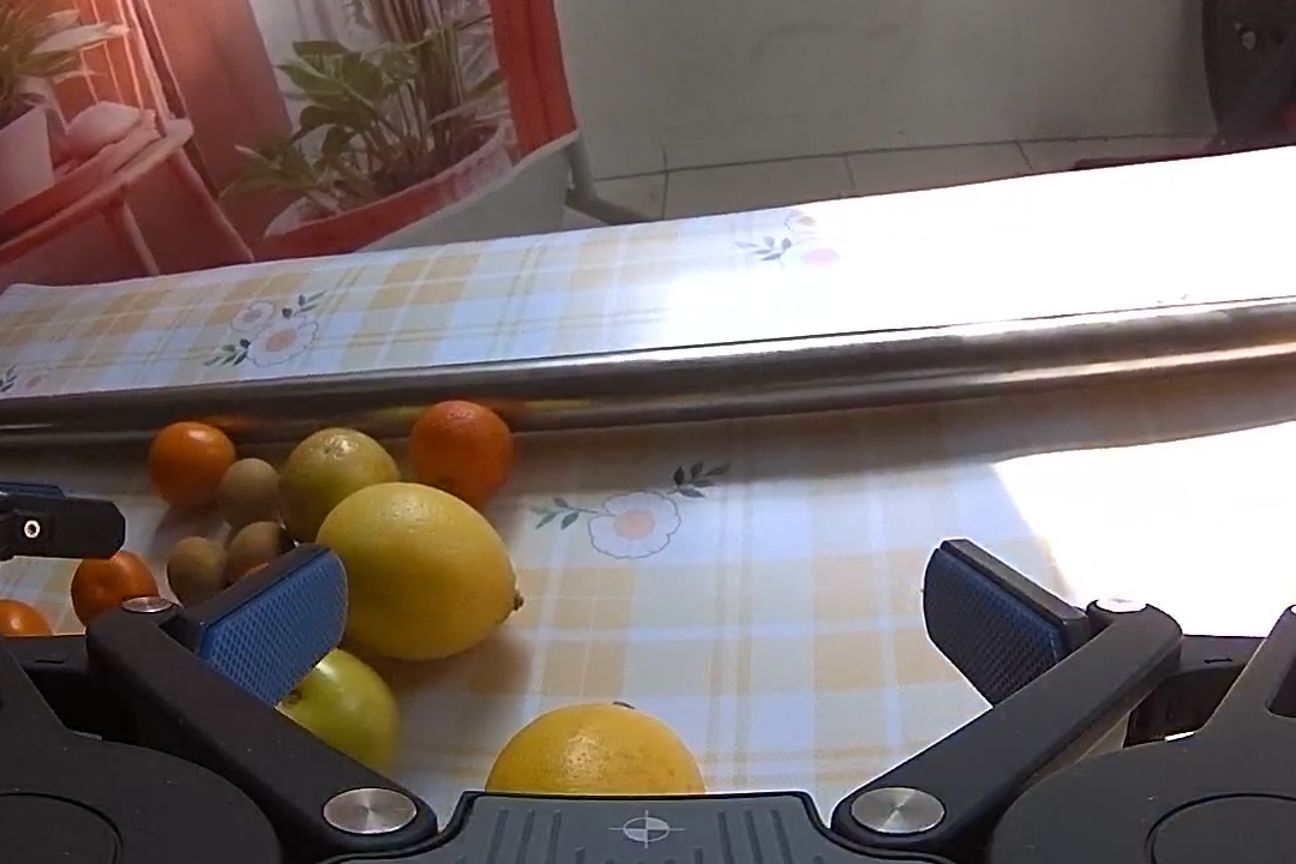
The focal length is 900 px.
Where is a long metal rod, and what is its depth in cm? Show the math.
Pixel: (1099, 347)
Edges: (710, 345), (716, 418)
Size in the image = √((716 - 710)² + (418 - 345)²) = 73 px
Actual size ≈ 2.6 cm
Depth = focal length × actual size / size in the image = 900 × 2.6 / 73 = 32.1 cm
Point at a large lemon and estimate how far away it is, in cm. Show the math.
Pixel: (433, 580)
Edges: (395, 483), (444, 656)
Size in the image = √((444 - 395)² + (656 - 483)²) = 180 px
Actual size ≈ 5.4 cm
Depth = focal length × actual size / size in the image = 900 × 5.4 / 180 = 27.0 cm
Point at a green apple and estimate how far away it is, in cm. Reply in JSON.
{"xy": [347, 705], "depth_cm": 21.9}
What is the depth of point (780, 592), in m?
0.268
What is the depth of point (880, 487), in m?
0.291
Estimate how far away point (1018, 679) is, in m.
0.100
